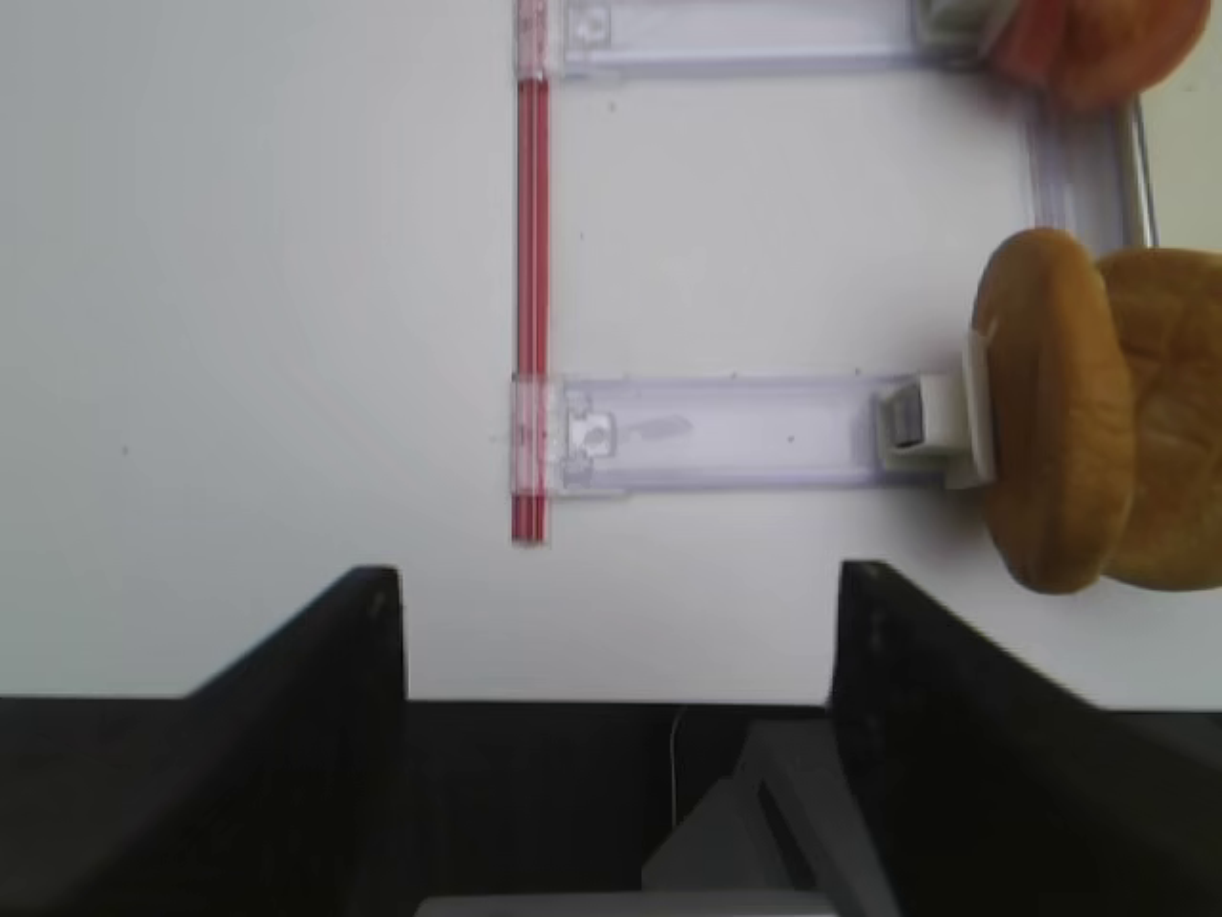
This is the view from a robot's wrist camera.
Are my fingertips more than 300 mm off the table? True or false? false
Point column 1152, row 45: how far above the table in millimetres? 49 mm
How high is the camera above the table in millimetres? 292 mm
